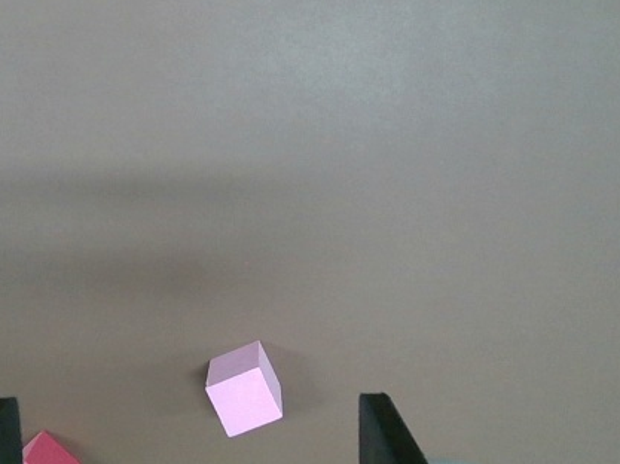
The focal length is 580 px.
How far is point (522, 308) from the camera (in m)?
0.610
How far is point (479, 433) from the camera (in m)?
0.635
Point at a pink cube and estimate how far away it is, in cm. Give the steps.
Position in the image: (244, 390)
Edges: (228, 352), (259, 426)
Apparent size = √((259 - 228)² + (426 - 352)²) = 80 px
Physical size ≈ 8.2 cm
Distance = focal length · physical size / apparent size = 580 · 8.2 / 80 = 59.5 cm
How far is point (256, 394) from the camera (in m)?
0.573
